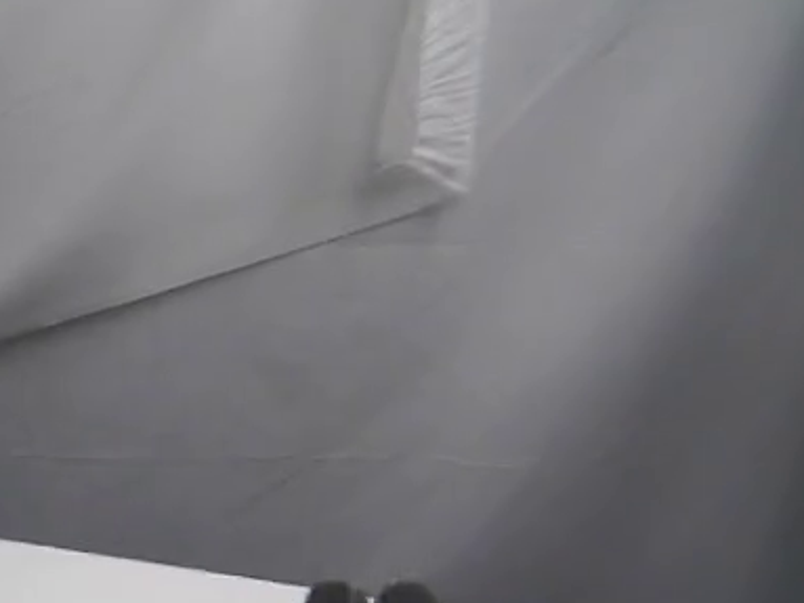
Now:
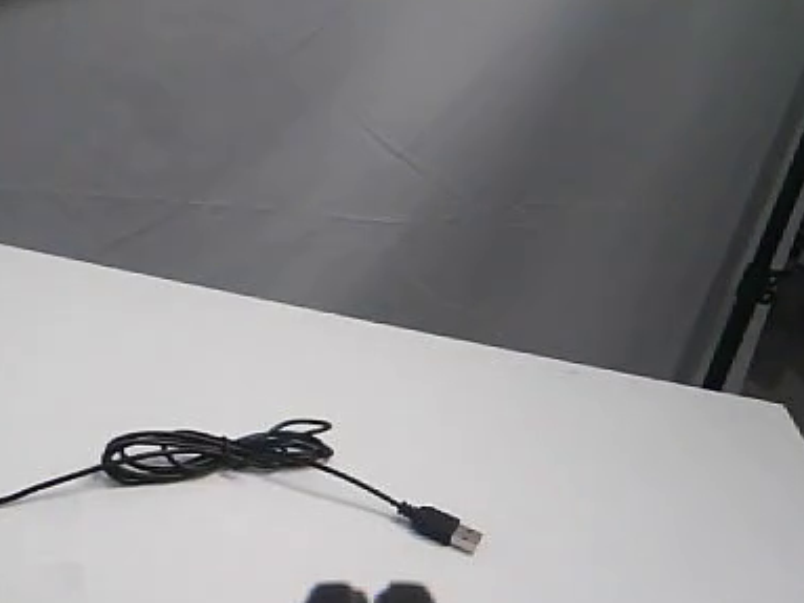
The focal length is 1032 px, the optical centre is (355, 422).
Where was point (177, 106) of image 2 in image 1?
[302, 375]
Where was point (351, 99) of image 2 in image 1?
[463, 359]
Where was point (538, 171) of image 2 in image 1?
[651, 412]
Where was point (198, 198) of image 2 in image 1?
[324, 454]
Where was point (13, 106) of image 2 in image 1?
[157, 385]
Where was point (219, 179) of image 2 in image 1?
[343, 436]
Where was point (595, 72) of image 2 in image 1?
[698, 320]
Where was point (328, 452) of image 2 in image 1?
out of view
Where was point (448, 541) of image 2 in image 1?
out of view
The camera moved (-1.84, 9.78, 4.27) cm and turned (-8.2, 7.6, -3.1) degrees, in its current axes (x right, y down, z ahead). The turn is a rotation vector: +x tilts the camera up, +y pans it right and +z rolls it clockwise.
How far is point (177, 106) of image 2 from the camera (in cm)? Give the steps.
Same point in image 1: (302, 375)
Lens distortion: small
Corrected for the turn = (302, 375) rotated by (8.2, -7.6, 3.1) degrees = (167, 216)
Parallax in y = 216 - 106 = 110 px
Pixels from centre = 216 - 422 = -206 px
Depth = (focal length * move down - pixels from centre * move ahead) / parallax = (1032 * 9.78 - (-206) * 4.27) / 110 = (10092.96 - (-879.62)) / 110 = 10972.58 / 110 = 99.8 cm
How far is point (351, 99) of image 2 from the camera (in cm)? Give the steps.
Same point in image 1: (463, 359)
Lens distortion: small
Corrected for the turn = (463, 359) rotated by (8.2, -7.6, 3.1) degrees = (334, 211)
Parallax in y = 211 - 99 = 112 px
Pixels from centre = 211 - 422 = -211 px
Depth = (focal length * move down - pixels from centre * move ahead) / parallax = (1032 * 9.78 - (-211) * 4.27) / 112 = (10092.96 - (-900.97)) / 112 = 10993.93 / 112 = 98.2 cm
